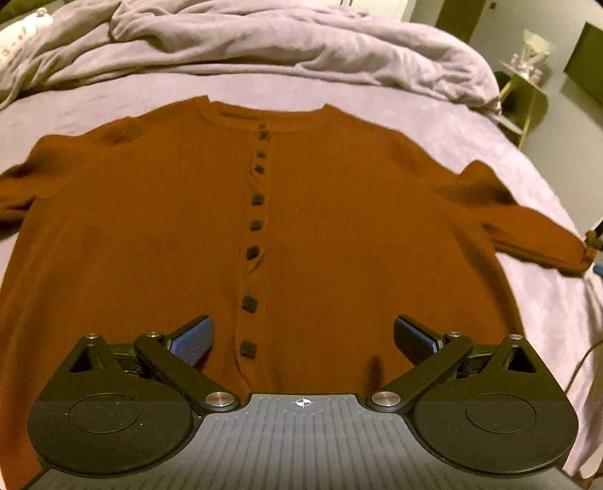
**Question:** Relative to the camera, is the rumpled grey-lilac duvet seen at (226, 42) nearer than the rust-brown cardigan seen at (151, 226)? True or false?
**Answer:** False

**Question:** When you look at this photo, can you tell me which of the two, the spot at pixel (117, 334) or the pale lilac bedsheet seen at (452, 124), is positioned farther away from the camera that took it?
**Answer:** The pale lilac bedsheet seen at (452, 124), I'd say.

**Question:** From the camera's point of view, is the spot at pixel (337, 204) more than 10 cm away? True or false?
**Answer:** True

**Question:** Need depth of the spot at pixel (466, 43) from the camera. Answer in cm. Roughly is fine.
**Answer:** 208 cm or so.

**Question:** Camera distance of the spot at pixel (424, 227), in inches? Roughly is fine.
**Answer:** That's 10 in.

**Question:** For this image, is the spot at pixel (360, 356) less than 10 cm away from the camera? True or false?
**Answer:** False

